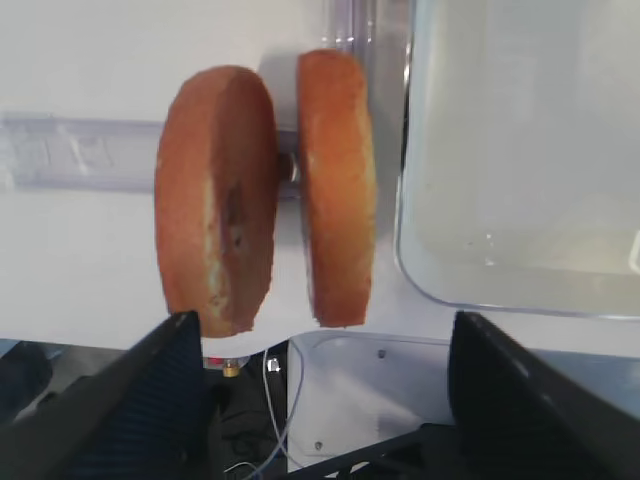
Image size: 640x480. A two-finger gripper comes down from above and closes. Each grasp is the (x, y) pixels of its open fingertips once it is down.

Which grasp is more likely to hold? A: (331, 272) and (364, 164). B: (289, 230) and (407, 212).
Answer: B

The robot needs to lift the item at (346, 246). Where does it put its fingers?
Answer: [[283, 190], [414, 183]]

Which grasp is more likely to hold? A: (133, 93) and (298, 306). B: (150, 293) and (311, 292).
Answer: B

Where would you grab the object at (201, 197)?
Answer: [[147, 182], [286, 193]]

